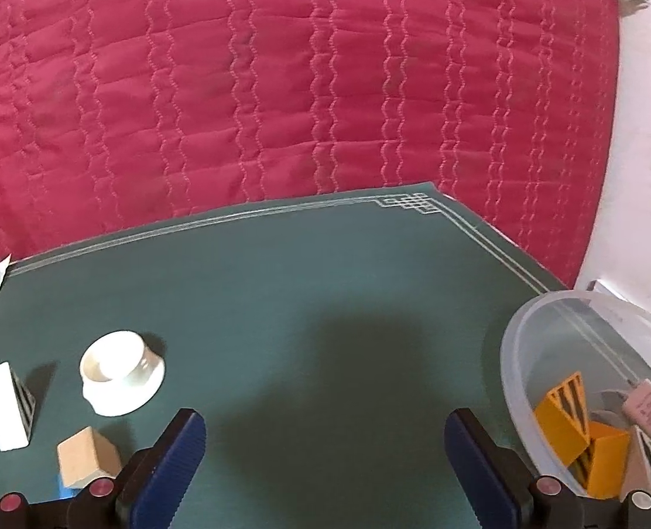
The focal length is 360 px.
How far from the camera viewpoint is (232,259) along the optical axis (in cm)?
35.6

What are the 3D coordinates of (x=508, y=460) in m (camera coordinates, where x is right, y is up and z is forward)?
(0.047, -0.048, 0.073)

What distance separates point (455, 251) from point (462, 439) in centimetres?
30.6

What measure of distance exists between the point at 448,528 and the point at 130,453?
185 mm

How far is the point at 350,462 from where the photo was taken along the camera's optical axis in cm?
17.4

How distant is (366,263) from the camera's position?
34.8cm

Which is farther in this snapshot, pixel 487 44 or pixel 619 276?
pixel 619 276

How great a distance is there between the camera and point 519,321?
218 millimetres

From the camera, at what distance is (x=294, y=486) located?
161 millimetres

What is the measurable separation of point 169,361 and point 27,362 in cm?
14.9

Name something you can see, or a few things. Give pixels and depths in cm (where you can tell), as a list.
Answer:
- white bar (3, 412)
- green mat (325, 313): 28.4 cm
- tan block (85, 456): 14.0 cm
- red quilt (237, 78): 40.2 cm
- white round cap (120, 371): 19.9 cm
- bowl (518, 348): 20.7 cm

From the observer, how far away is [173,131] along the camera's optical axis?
0.41 m

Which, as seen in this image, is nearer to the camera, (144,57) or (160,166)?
(144,57)

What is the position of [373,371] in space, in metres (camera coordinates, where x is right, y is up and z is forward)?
(0.032, -0.071, 0.232)

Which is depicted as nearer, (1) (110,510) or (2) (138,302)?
(1) (110,510)

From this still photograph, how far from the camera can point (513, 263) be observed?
354 mm

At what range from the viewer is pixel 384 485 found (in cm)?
16.1

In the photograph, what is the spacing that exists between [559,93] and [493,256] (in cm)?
43.5
